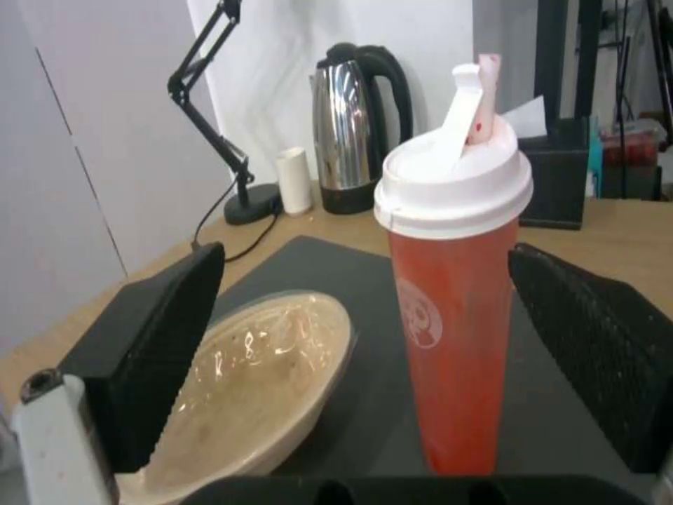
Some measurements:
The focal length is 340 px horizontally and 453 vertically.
(1) Is the smooth white plastic lid at x=452, y=183 more than 9.5 inches from where the picture was taken?
Solution: No.
(2) how much further is pixel x=392, y=331 than the bowl at x=259, y=379 from the cam
Give it in inches.
Solution: The gap is 2.3 inches.
(3) From where this photo was taken, how far away is the cup at x=455, y=309 (inches)?
Solution: Approximately 7.5 inches.
(4) For this image, determine the depth of pixel x=376, y=77. Give it in inches.
Solution: Around 26.6 inches.
(5) What is the range offset of pixel x=233, y=120 behind pixel x=432, y=80 (inches)?
Solution: Something like 17.5 inches.
